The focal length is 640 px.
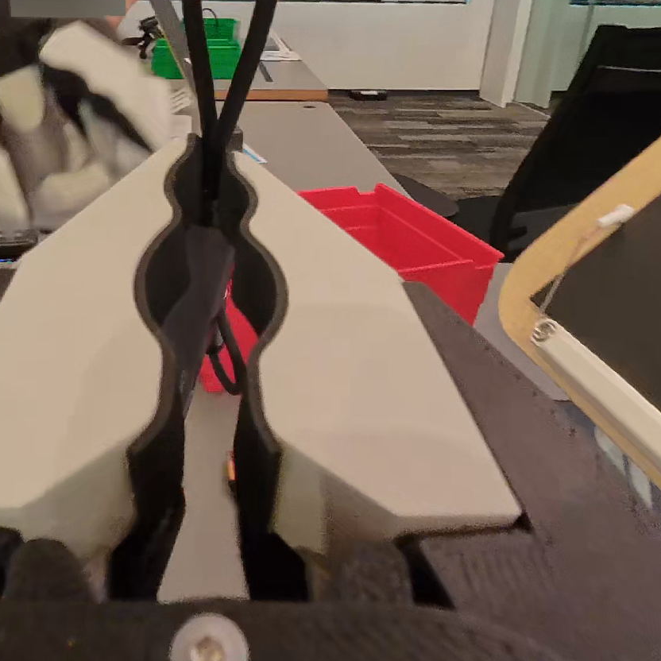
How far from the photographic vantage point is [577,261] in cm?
37.7

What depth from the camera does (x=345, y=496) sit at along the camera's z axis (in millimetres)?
71

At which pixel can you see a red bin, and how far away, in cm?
(403, 239), 73.6 cm

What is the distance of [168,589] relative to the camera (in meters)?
0.399

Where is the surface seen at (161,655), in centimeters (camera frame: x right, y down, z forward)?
(-1.4, 2.5, 5.3)

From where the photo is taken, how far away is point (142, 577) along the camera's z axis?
1.268 feet

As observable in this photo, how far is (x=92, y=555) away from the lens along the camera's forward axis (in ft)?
0.240

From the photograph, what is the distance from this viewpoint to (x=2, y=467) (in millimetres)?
65

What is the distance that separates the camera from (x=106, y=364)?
0.078 metres

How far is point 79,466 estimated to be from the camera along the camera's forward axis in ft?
0.220

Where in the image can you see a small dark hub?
(9, 245)
